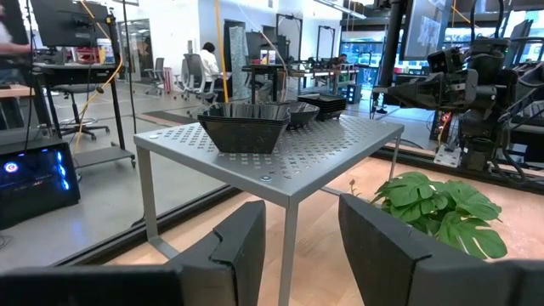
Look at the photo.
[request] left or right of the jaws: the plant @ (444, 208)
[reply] Right.
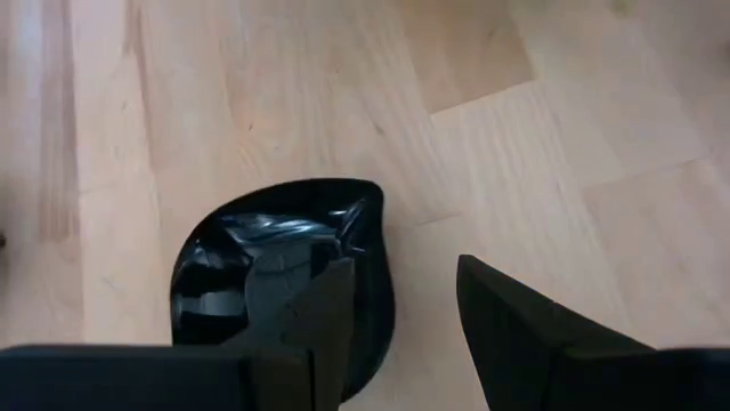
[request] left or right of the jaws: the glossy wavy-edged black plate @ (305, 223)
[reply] Left.
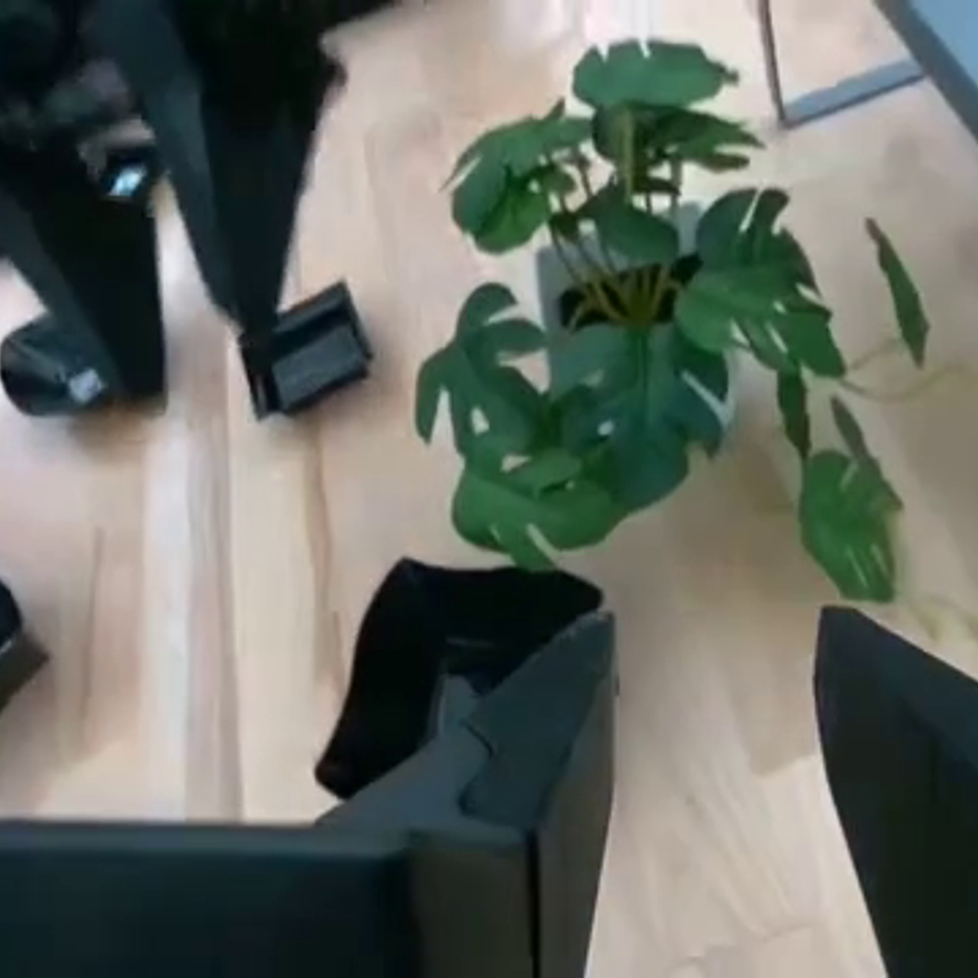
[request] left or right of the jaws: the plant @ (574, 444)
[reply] Left.
